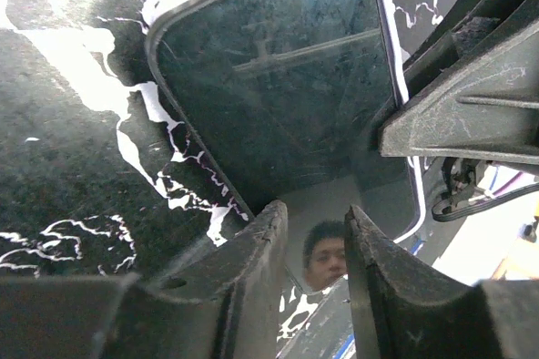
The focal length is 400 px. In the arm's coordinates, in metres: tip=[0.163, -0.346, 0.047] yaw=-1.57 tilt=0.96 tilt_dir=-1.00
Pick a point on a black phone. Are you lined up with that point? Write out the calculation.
Black phone: at (271, 66)
Spot straight below the gripper: (296, 202)
Gap right in the image ≈ -0.011 m
Gap up in the image ≈ 0.054 m
Image right, in the arm's axes = (cos(yaw), sin(yaw)) = (cos(-1.57), sin(-1.57)) = (0.001, -1.000)
Image up, in the arm's axes = (-sin(yaw), cos(yaw)) = (1.000, 0.001)
Move = gap right × image right + gap up × image up = -0.011 × (0.001, -1.000) + 0.054 × (1.000, 0.001) = (0.054, 0.011) m
Target = tip + move = (0.163, -0.346) + (0.054, 0.011) = (0.217, -0.335) m
Distance to move = √(0.054² + 0.011²) = 0.055 m
Lined up (within 0.02 m)? 0.055 ≥ 0.02, so no
